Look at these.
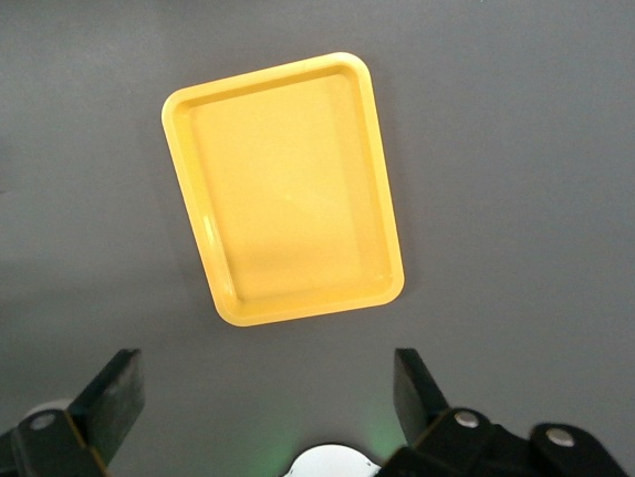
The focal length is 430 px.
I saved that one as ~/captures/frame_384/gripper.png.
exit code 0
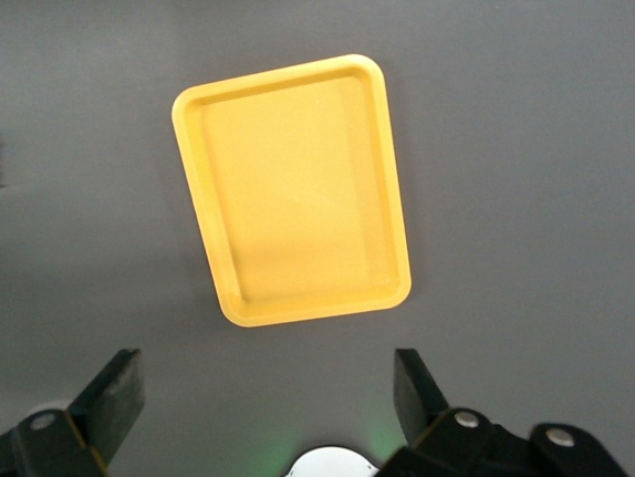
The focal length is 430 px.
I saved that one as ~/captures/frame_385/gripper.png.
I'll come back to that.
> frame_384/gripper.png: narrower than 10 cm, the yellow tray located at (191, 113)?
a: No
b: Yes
a
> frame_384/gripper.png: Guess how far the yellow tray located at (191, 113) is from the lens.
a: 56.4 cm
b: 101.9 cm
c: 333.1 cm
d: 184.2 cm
a
